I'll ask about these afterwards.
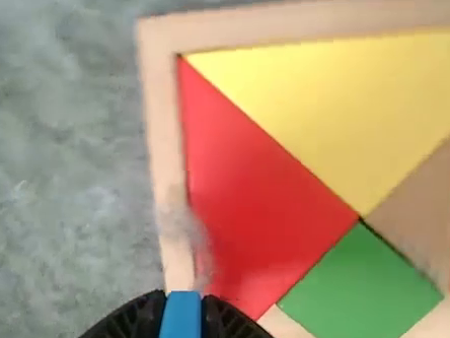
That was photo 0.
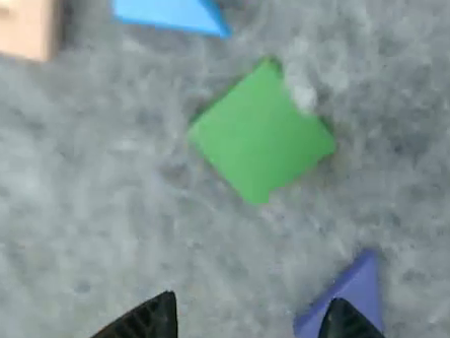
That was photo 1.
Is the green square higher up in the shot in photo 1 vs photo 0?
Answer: yes
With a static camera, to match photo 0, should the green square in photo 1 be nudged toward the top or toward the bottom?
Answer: toward the bottom
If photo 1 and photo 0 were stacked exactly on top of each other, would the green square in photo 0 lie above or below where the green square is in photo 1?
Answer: below
